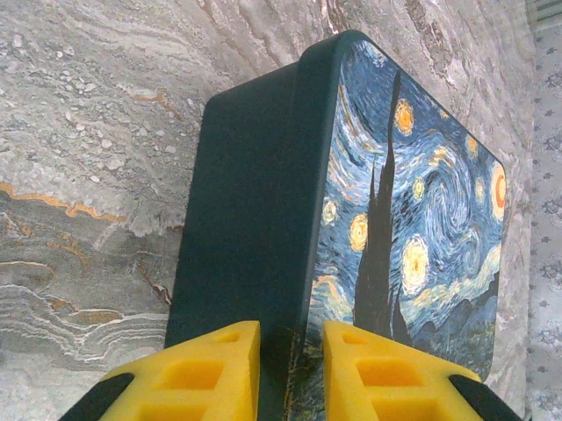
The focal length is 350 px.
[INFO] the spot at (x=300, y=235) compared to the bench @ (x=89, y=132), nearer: the spot at (x=300, y=235)
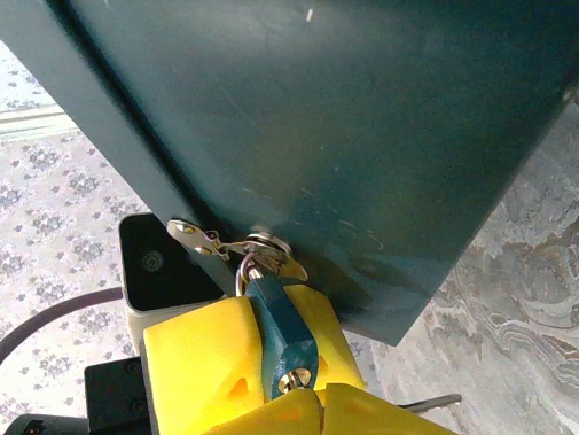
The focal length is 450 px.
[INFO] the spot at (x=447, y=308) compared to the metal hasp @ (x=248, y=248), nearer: the metal hasp @ (x=248, y=248)
